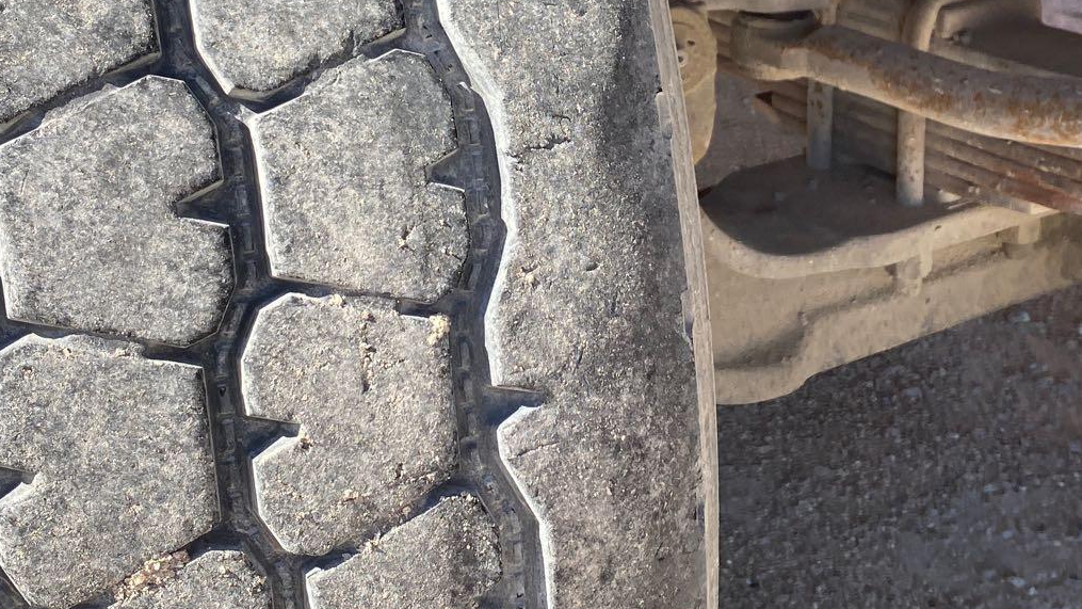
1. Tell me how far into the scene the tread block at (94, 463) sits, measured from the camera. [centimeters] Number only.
90.7
